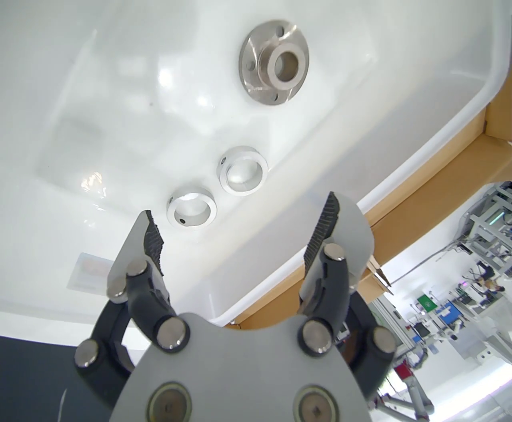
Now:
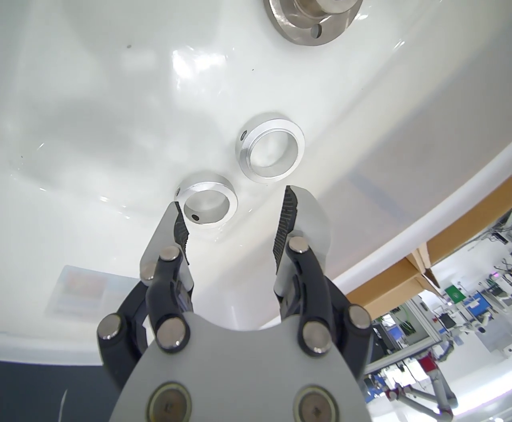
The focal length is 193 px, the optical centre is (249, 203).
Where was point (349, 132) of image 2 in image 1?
[303, 160]
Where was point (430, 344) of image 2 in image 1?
[404, 351]
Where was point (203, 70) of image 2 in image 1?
[195, 117]
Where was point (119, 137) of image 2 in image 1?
[130, 159]
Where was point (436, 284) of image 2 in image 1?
[388, 284]
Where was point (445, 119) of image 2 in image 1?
[373, 152]
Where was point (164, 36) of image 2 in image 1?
[169, 95]
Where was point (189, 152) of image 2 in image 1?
[181, 171]
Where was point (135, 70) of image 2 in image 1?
[147, 115]
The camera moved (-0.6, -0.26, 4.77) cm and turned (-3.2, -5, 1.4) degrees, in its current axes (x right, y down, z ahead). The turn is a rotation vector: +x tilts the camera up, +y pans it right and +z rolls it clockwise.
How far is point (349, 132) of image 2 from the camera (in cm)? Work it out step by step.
In image 1: (303, 160)
Lens distortion: small
Corrected for the turn = (303, 160) rotated by (3.2, 5, -1.4) degrees = (321, 146)
Shift in x = 321 - 349 = -28 px
Pixels from centre = 321 - 249 = 72 px
Depth = (focal length · move right - pixels from centre · move ahead) / shift = (193 · (-0.6) - 72 · 4.77) / (-28) = (-115.8 - 343.44) / (-28) = -459.24 / (-28) = 16.4 cm
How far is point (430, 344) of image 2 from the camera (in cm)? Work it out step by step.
In image 1: (404, 351)
Lens distortion: too large to triangulate
Depth ≈ 176.2 cm
